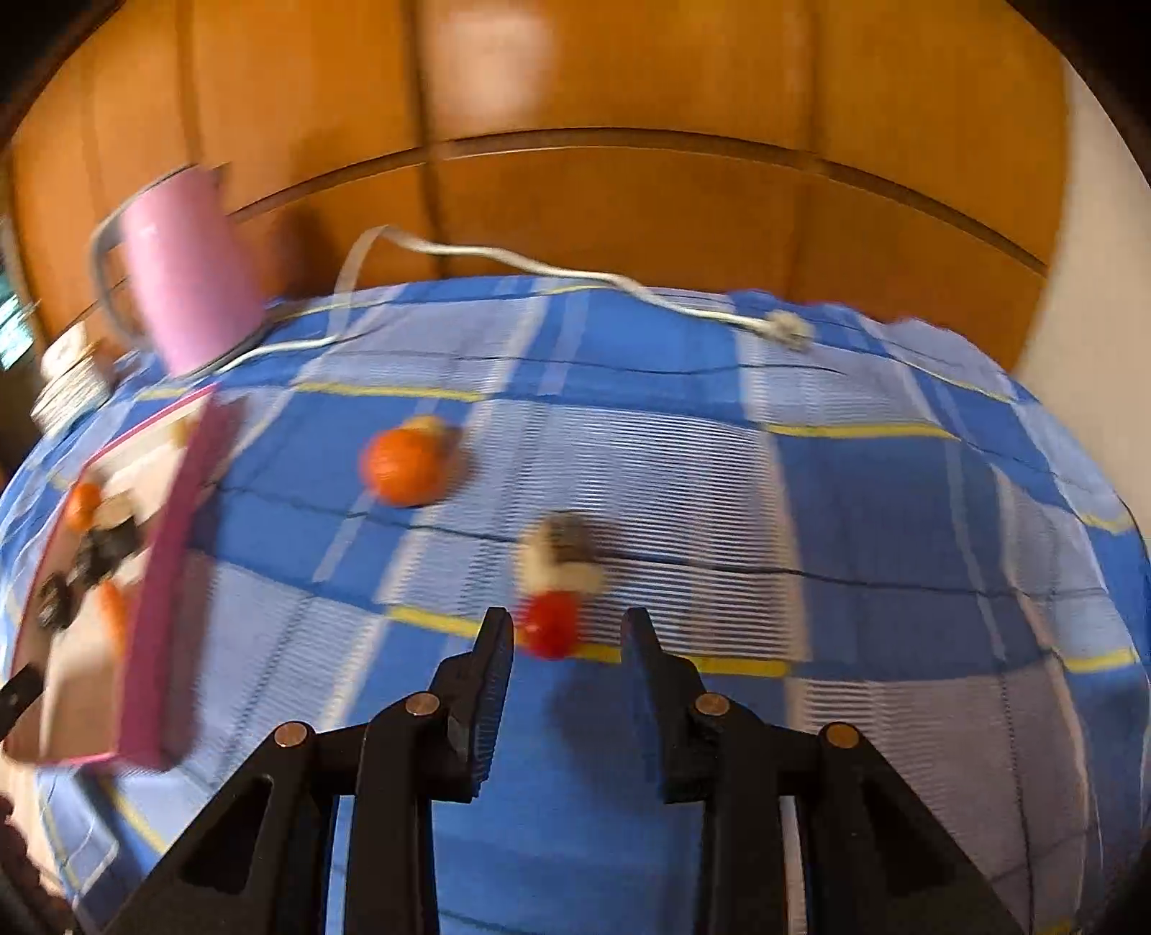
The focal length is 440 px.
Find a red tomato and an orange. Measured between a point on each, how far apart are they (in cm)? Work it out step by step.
Red tomato: pixel (549, 618), depth: about 15.0 cm
Orange: pixel (401, 462), depth: about 19.8 cm
Offset across the image: about 9.3 cm
Depth offset = 19.8 - 15.0 = 4.8 cm
Straight-line distance = sqrt(offset across the image^2 + depth offset^2) = sqrt(9.3^2 + 4.8^2) = 10.5 cm
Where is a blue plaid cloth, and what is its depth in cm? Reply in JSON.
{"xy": [865, 531], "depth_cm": 19.4}
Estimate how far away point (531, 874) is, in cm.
10.3
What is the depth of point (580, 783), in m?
0.13
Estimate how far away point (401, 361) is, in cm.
31.7
